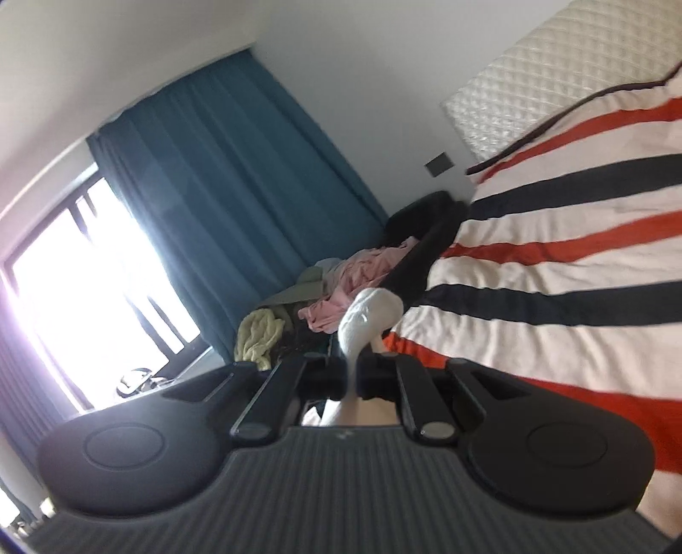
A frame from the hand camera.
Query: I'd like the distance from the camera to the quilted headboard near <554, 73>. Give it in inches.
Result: 28.5
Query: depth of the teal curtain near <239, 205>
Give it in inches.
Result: 72.5
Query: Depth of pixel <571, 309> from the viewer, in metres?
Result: 0.437
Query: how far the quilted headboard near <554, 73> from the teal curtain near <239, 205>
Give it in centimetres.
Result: 176.3
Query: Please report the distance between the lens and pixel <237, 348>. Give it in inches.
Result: 63.2
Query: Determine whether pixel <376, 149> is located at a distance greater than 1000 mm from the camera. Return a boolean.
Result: true
